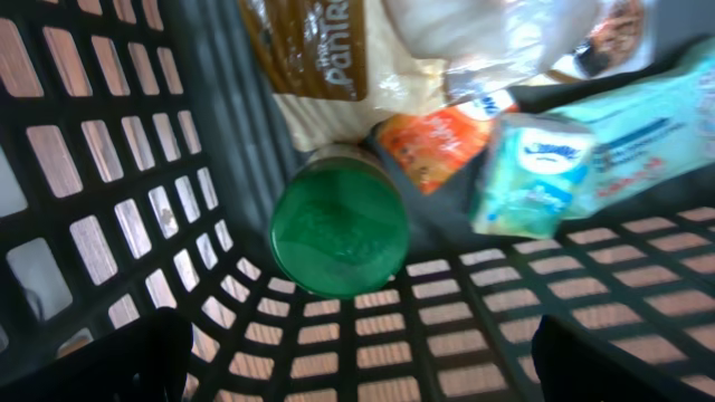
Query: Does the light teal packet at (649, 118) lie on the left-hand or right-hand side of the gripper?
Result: right
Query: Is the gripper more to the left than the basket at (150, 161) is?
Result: No.
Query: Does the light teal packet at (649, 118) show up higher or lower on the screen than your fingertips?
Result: Higher.
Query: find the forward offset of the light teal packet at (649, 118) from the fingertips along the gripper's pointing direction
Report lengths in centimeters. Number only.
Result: 14.1
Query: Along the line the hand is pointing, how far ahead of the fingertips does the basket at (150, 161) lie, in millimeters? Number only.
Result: 97
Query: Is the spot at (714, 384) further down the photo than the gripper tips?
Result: Yes.
